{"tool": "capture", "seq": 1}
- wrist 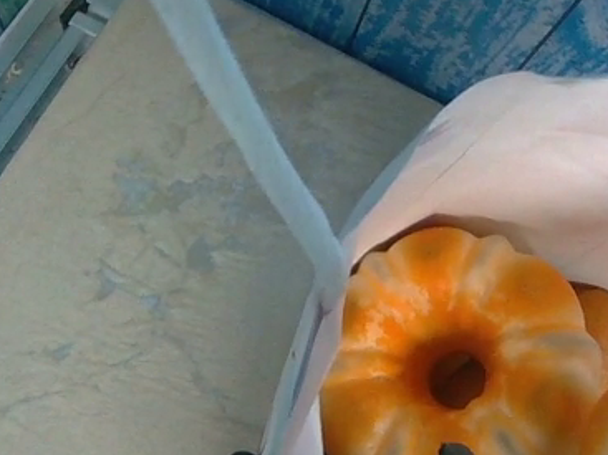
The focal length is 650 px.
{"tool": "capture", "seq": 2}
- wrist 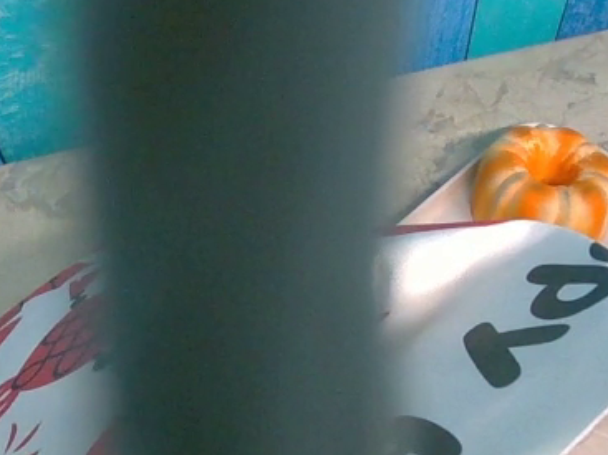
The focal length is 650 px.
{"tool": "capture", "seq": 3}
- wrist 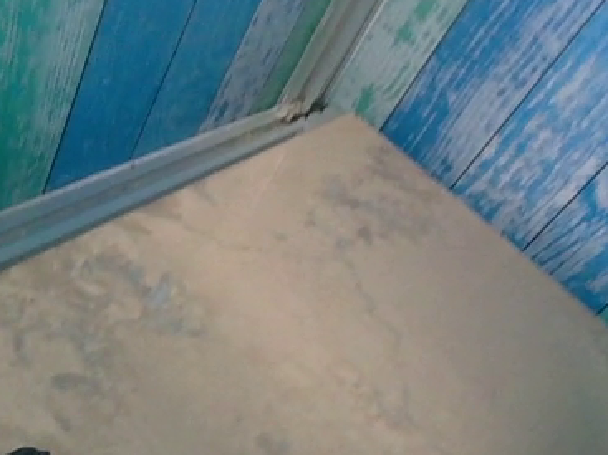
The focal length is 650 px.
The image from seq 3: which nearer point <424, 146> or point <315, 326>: point <315, 326>
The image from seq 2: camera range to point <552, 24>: 56.9 centimetres
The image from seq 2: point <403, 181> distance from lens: 44.7 centimetres
